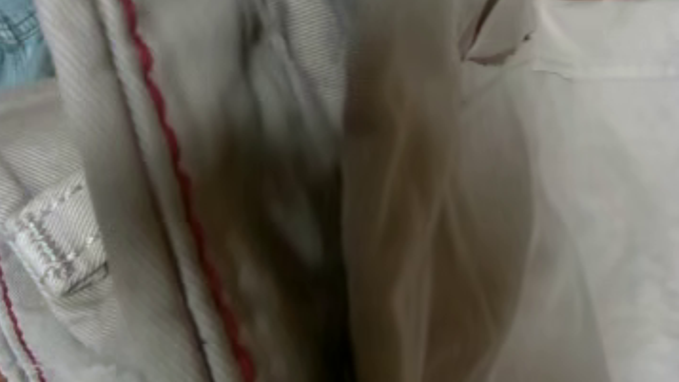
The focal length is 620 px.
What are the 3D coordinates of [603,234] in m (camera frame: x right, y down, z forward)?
(0.132, 0.022, 0.302)

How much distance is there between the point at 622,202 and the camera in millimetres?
301

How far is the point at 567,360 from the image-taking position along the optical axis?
0.964 ft

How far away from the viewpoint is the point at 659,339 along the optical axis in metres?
0.30

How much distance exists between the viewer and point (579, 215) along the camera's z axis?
30.2cm

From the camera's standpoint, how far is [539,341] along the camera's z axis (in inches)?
11.49

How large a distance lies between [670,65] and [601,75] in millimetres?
33

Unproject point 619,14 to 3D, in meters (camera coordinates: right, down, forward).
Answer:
(0.139, -0.088, 0.302)

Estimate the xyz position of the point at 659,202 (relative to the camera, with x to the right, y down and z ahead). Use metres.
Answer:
(0.158, 0.006, 0.298)

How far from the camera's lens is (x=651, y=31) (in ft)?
0.98

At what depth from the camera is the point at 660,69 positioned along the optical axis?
0.975 ft

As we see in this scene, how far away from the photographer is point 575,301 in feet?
0.98

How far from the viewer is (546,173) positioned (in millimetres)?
299
